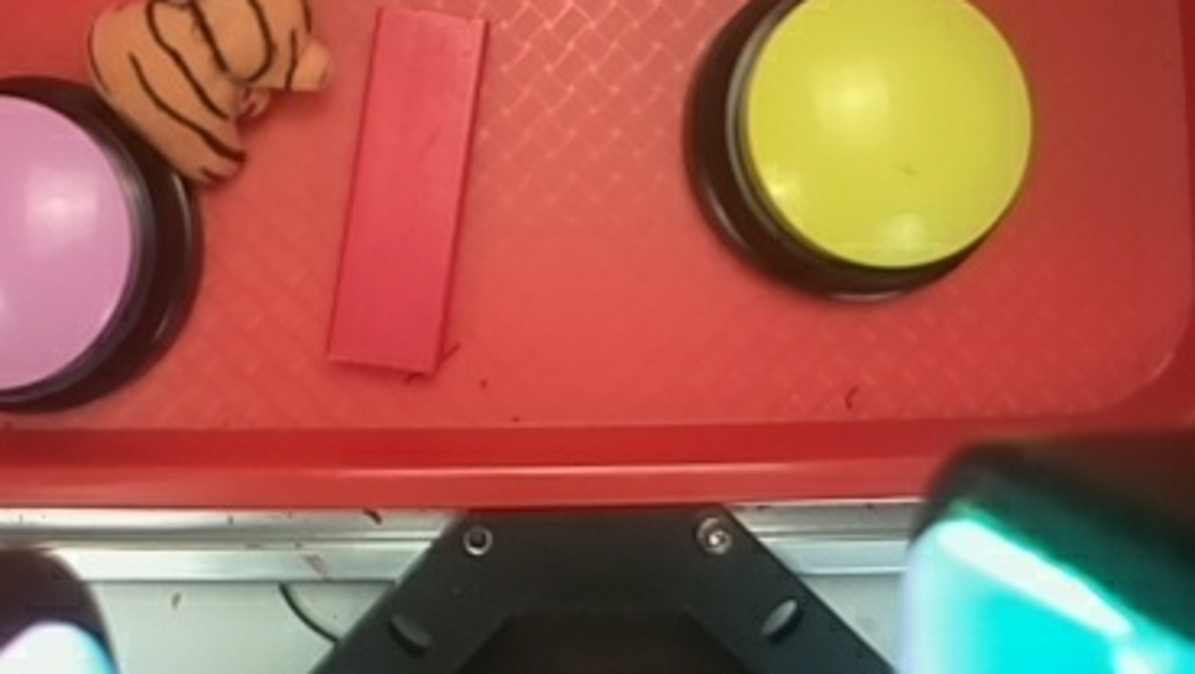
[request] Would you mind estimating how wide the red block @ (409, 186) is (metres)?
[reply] 0.028m
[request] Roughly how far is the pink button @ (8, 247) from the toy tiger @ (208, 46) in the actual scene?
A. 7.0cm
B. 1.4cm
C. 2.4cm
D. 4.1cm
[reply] A
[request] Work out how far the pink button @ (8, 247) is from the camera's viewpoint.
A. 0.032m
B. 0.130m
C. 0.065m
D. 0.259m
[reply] D
